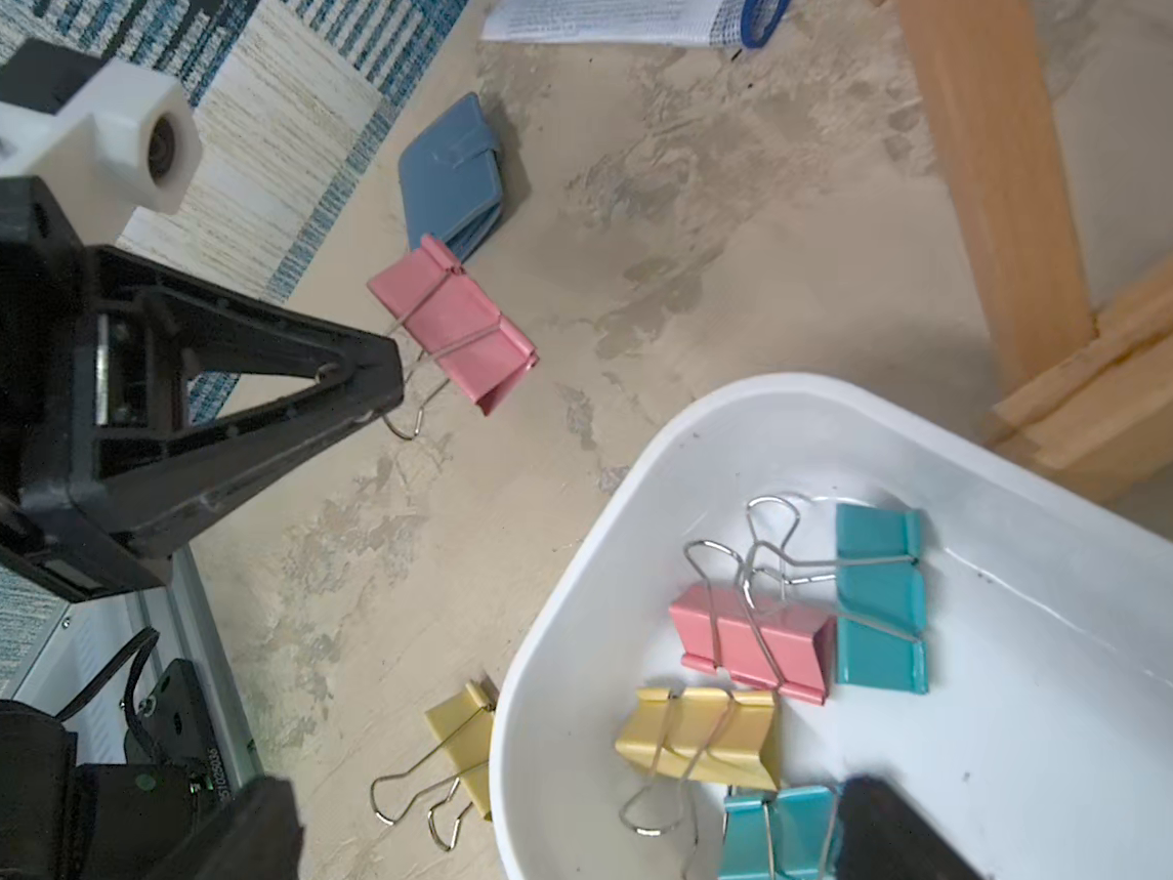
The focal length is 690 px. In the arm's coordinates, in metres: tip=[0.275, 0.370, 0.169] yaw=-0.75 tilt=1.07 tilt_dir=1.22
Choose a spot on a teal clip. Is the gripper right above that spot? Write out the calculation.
Teal clip: pixel (763, 869)
Where the gripper would land: (866, 825)
Gap right in the picture ≈ -0.028 m
Gap up in the picture ≈ -0.011 m
Picture right, in the arm's axes = (cos(yaw), sin(yaw)) = (cos(-0.75), sin(-0.75)) = (0.732, -0.682)
Picture up, in the arm's axes = (-sin(yaw), cos(yaw)) = (0.682, 0.732)
Move = gap right × picture right + gap up × picture up = -0.028 × (0.732, -0.682) + (-0.011) × (0.682, 0.732) = (-0.028, 0.011) m
New position = tip + move = (0.275, 0.370) + (-0.028, 0.011) = (0.247, 0.381) m
Distance to move = √((-0.028)² + 0.011²) = 0.030 m
Lined up (within 0.02 m)? 0.030 ≥ 0.02, so no
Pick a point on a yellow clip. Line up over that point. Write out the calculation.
Yellow clip: pixel (743, 758)
Where the gripper would land: (866, 825)
Gap right in the picture ≈ -0.029 m
Gap up in the picture ≈ 0.017 m
Picture right, in the arm's axes = (cos(yaw), sin(yaw)) = (cos(-0.75), sin(-0.75)) = (0.732, -0.682)
Picture up, in the arm's axes = (-sin(yaw), cos(yaw)) = (0.682, 0.732)
Move = gap right × picture right + gap up × picture up = -0.029 × (0.732, -0.682) + 0.017 × (0.682, 0.732) = (-0.010, 0.032) m
New position = tip + move = (0.275, 0.370) + (-0.010, 0.032) = (0.265, 0.402) m
Distance to move = √((-0.010)² + 0.032²) = 0.034 m
Lined up to begin with (within 0.02 m)? 0.034 ≥ 0.02, so no
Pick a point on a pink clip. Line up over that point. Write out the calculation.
Pink clip: pixel (797, 630)
Where the gripper would land: (866, 825)
Gap right in the picture ≈ -0.006 m
Gap up in the picture ≈ 0.050 m
Picture right, in the arm's axes = (cos(yaw), sin(yaw)) = (cos(-0.75), sin(-0.75)) = (0.732, -0.682)
Picture up, in the arm's axes = (-sin(yaw), cos(yaw)) = (0.682, 0.732)
Move = gap right × picture right + gap up × picture up = -0.006 × (0.732, -0.682) + 0.050 × (0.682, 0.732) = (0.030, 0.041) m
New position = tip + move = (0.275, 0.370) + (0.030, 0.041) = (0.305, 0.411) m
Distance to move = √(0.030² + 0.041²) = 0.051 m
Lined up to begin with (within 0.02 m)? 0.051 ≥ 0.02, so no
